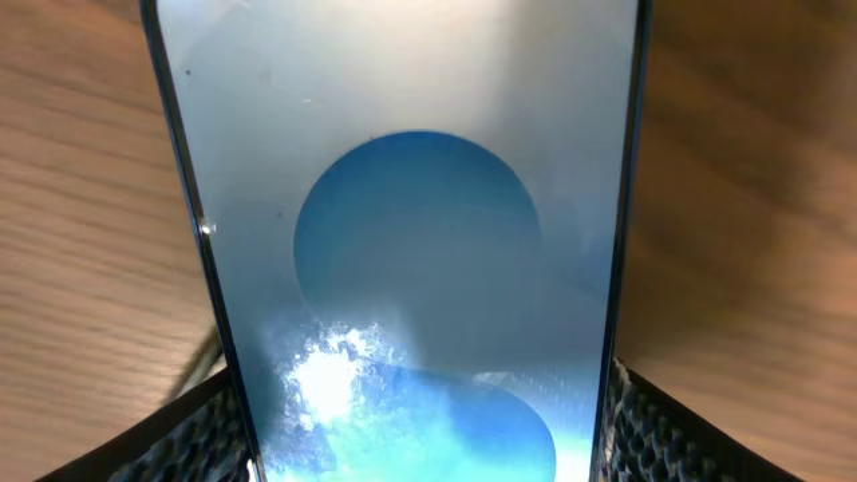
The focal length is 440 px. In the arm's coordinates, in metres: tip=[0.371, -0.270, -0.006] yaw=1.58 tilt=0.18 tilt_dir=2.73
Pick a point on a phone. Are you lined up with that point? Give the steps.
Phone: at (403, 131)
Spot straight below the gripper: (427, 395)
Gap right in the picture ≈ -0.004 m
Gap up in the picture ≈ 0.056 m
Picture right, in the arm's axes = (cos(yaw), sin(yaw)) = (cos(1.58), sin(1.58)) = (-0.009, 1.000)
Picture up, in the arm's axes = (-sin(yaw), cos(yaw)) = (-1.000, -0.009)
Move = gap right * picture right + gap up * picture up = -0.004 * (-0.009, 1.000) + 0.056 * (-1.000, -0.009) = (-0.056, -0.005) m
Goal = tip + move = (0.371, -0.270) + (-0.056, -0.005) = (0.315, -0.275) m
Distance to move = sqrt((-0.056)^2 + (-0.005)^2) = 0.056 m
Lined up (within 0.02 m)? 0.056 >= 0.02, so no
